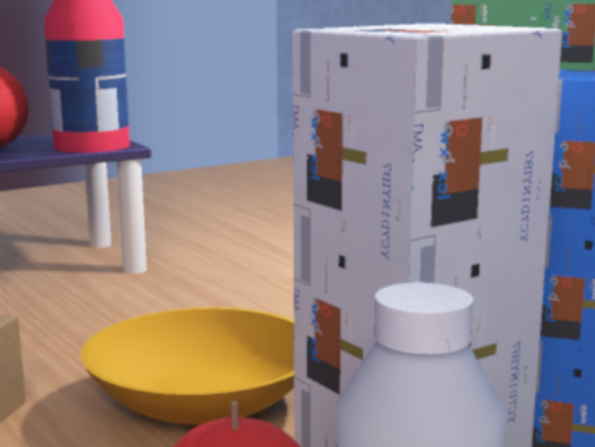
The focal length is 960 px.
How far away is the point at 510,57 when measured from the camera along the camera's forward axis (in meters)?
0.34

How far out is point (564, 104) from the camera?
1.255ft

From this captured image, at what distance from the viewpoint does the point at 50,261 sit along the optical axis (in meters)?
0.78

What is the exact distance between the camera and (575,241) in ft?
1.29

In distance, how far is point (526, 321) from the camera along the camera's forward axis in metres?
0.37

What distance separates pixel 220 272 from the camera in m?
0.75

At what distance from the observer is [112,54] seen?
0.70 metres

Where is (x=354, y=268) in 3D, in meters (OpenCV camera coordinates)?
(0.021, 0.017, 0.356)

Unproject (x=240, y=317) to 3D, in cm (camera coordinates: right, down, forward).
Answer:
(-3.3, 5.5, 55.9)

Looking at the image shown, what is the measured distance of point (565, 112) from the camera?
38.3 cm

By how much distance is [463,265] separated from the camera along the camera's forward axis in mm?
346
